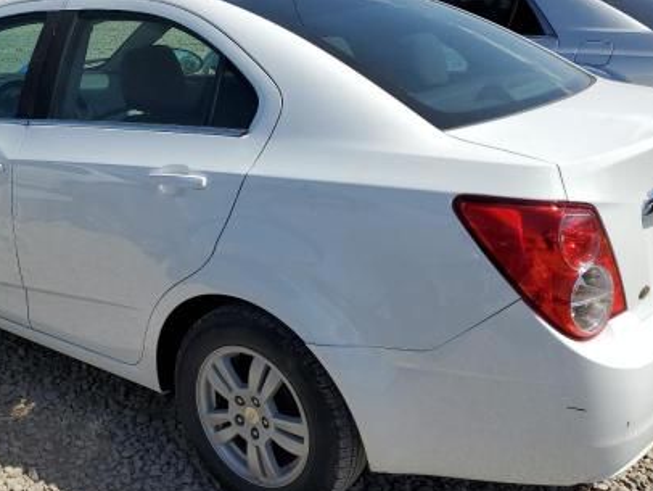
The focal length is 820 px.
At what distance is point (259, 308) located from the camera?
7.92 ft

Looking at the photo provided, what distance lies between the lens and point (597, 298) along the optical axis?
2.12m

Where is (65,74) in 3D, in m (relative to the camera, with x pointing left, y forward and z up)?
(0.98, 3.01, 0.64)

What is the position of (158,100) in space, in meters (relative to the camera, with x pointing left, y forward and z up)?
(0.58, 2.80, 0.50)

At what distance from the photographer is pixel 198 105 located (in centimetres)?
266

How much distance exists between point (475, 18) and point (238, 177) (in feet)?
4.98

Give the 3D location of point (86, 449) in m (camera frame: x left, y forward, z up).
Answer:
(0.91, 3.06, -0.77)

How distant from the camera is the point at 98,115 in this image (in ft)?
9.51

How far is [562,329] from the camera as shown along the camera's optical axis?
206cm

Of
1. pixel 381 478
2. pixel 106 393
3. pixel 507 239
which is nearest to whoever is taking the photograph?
pixel 507 239

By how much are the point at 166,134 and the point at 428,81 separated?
0.86 meters

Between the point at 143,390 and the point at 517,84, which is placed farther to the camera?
the point at 143,390

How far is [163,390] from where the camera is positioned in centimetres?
289

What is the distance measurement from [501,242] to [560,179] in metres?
0.21

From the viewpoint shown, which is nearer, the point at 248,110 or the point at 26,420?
the point at 248,110

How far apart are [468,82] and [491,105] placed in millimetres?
171

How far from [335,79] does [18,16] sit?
1562 millimetres

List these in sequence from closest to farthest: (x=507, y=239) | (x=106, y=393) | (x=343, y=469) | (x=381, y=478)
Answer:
(x=507, y=239) → (x=343, y=469) → (x=381, y=478) → (x=106, y=393)

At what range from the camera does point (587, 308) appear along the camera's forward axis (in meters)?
2.11

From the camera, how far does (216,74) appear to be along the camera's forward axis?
2632 mm

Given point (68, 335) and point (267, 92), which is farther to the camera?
point (68, 335)

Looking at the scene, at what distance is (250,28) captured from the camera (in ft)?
8.51

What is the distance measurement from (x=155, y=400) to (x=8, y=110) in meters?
1.33
